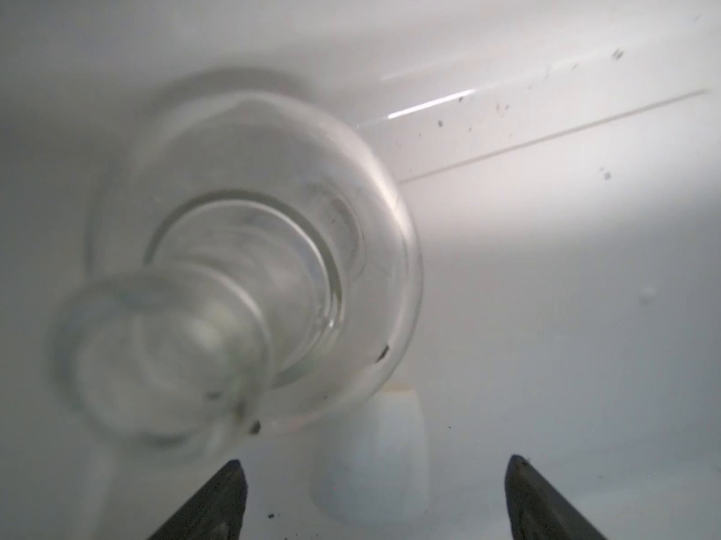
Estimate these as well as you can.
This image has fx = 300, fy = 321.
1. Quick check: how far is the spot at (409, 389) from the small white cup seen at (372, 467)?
4.2 cm
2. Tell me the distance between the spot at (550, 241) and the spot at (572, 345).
4.5 cm
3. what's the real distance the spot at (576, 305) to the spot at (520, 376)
3.6 cm
